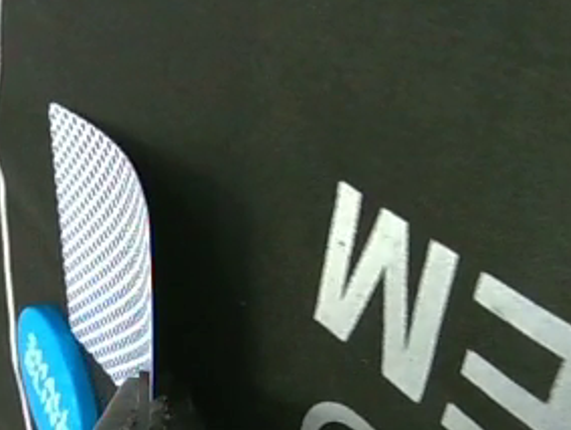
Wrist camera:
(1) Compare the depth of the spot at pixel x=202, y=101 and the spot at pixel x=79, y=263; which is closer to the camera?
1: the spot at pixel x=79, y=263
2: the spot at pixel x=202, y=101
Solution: 2: the spot at pixel x=202, y=101
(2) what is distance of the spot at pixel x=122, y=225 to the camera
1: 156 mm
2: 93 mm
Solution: 1: 156 mm
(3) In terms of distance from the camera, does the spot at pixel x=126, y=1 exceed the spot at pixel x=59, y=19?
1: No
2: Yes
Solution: 1: No
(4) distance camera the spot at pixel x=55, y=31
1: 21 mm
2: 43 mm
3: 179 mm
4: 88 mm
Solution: 3: 179 mm
